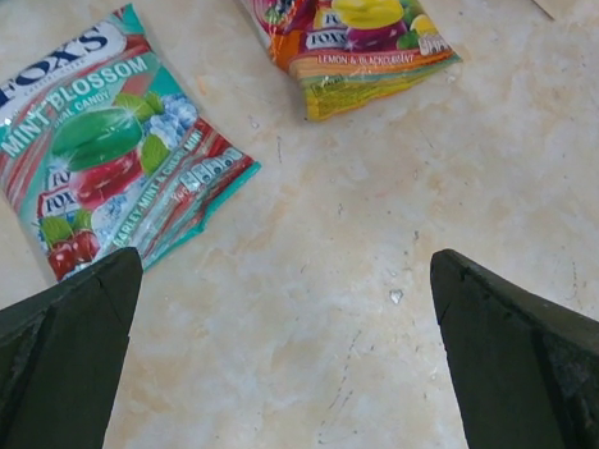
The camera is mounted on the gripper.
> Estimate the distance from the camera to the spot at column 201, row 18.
34.3 cm
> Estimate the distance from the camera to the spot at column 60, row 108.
26.5 cm
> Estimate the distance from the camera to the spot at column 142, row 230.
26.9 cm
